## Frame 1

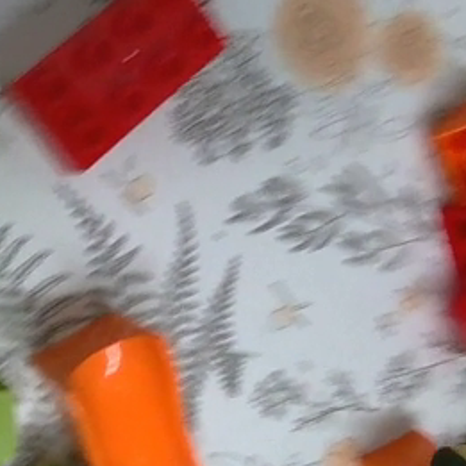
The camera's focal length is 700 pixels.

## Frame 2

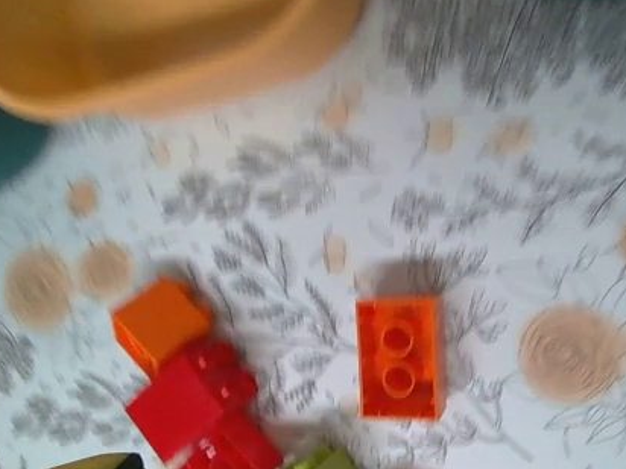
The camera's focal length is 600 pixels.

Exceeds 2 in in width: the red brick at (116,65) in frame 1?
no

